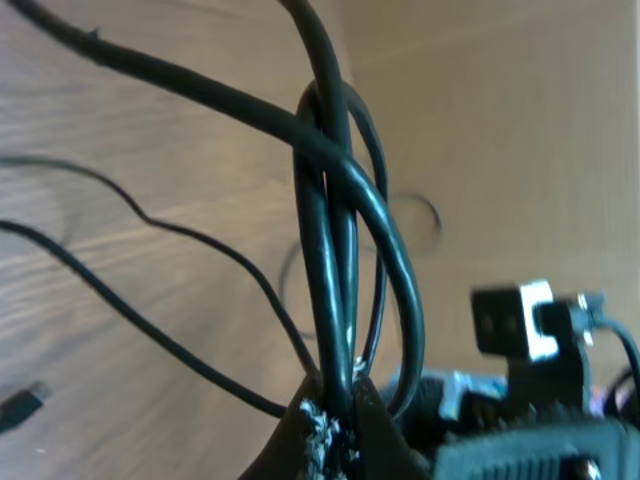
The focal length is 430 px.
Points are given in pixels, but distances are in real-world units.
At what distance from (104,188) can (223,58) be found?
0.712ft

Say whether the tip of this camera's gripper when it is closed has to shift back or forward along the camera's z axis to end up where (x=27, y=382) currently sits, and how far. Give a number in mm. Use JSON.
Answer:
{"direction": "forward", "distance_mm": 228}

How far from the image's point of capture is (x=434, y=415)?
0.245m

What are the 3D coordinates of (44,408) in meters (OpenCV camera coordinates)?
(-0.204, 0.125, 0.331)

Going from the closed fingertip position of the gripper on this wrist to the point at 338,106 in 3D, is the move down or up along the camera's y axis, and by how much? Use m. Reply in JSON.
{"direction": "up", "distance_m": 0.059}

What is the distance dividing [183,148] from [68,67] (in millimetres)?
119

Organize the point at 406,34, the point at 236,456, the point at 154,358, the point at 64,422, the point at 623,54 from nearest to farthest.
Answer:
the point at 64,422 → the point at 154,358 → the point at 236,456 → the point at 623,54 → the point at 406,34

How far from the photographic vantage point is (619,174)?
599mm

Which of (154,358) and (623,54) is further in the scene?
(623,54)

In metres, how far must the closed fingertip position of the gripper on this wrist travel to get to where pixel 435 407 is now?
0.176

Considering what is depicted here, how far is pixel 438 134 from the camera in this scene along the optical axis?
0.717 meters

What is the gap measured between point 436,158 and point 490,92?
0.132m

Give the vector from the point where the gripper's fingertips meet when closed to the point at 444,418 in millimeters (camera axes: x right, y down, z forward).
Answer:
(67, 69, 150)

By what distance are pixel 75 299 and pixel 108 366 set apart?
0.064 m

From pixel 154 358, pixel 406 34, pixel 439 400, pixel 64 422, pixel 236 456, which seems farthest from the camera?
pixel 406 34

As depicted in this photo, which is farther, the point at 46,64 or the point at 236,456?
the point at 236,456

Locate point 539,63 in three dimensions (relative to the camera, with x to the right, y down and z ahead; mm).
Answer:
(320, -258, 610)

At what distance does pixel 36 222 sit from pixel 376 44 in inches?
23.25

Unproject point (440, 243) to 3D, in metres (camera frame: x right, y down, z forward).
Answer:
(0.219, 0.006, 0.774)

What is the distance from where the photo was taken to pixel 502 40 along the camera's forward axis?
2.057 feet

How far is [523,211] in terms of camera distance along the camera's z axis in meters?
0.683

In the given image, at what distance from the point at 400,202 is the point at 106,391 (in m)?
0.567

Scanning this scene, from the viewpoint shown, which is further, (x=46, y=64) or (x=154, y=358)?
(x=154, y=358)

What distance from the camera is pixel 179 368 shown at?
1.417 ft

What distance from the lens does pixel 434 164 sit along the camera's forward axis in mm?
736

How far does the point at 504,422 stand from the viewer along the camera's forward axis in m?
0.221

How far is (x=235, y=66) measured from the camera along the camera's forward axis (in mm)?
516
